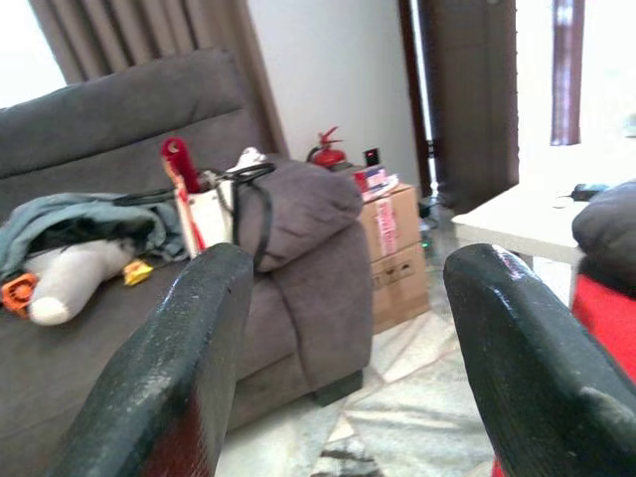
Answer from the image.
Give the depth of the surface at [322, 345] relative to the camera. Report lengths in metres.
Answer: 0.910
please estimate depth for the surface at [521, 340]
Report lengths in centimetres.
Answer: 6.5
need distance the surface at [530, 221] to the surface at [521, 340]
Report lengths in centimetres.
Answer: 97.4
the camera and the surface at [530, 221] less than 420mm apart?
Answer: No.
